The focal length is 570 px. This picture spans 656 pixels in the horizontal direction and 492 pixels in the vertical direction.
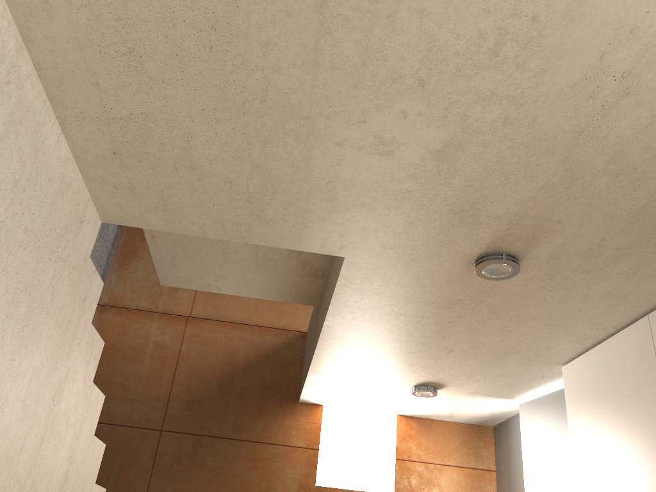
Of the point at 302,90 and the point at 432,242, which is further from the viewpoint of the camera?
the point at 432,242

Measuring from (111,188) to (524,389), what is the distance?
2.86 meters

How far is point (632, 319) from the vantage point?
262 cm

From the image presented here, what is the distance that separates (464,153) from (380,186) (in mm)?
310

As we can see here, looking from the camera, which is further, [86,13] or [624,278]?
[624,278]

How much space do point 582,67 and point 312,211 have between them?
3.32 feet

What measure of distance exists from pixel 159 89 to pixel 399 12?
71 cm

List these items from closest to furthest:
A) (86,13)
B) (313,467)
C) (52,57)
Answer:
(86,13)
(52,57)
(313,467)

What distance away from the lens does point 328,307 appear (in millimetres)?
2837

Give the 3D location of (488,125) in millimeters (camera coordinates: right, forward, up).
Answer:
(454, 1607, 340)

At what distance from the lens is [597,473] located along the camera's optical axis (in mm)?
2732

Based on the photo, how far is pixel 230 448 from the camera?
14.1ft

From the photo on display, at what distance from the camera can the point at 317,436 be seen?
14.5 feet

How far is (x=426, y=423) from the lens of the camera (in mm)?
4574

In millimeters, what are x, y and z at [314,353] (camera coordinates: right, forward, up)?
(-84, 3474, -660)

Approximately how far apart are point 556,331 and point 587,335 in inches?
6.2

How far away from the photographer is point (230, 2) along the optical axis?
1.33m

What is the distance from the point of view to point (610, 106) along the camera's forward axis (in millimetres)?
1500

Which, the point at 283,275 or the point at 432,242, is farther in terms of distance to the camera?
the point at 283,275

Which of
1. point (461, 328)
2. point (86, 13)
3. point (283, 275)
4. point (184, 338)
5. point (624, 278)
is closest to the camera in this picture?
point (86, 13)

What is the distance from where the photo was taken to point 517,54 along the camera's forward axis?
4.54 feet

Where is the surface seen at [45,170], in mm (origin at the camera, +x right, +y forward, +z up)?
(-863, 1738, 232)

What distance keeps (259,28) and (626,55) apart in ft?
2.90
